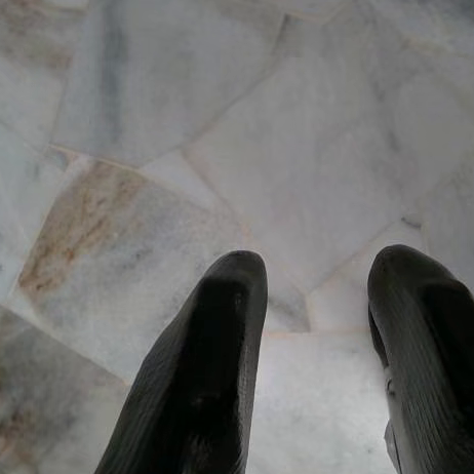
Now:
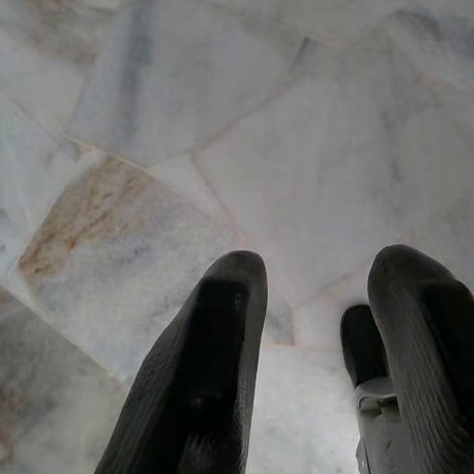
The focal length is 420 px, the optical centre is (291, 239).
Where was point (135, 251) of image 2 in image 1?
[137, 255]
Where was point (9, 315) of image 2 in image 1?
[16, 335]
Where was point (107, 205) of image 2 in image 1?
[101, 212]
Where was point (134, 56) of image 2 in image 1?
[111, 55]
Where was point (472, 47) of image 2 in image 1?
[458, 6]
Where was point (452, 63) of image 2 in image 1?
[439, 24]
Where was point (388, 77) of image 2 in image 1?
[375, 47]
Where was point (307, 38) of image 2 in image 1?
[287, 16]
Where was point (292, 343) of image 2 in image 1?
[308, 329]
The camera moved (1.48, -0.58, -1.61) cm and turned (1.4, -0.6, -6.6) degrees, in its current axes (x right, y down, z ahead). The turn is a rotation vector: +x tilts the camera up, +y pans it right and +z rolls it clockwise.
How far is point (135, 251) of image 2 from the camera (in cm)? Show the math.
In image 1: (137, 255)
Lens distortion: small
With the camera's turn undone = (137, 255) rotated by (-1.4, 0.6, 6.6) degrees = (140, 248)
Parallax in x = 140 - 135 = 5 px, too small to triangulate
Estimated depth ≈ 71.9 cm
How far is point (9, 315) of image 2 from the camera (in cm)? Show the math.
In image 1: (16, 335)
Lens distortion: small
With the camera's turn undone = (16, 335) rotated by (-1.4, 0.6, 6.6) degrees = (11, 313)
Parallax in x = 11 - 9 = 2 px, too small to triangulate
Estimated depth ≈ 74.7 cm
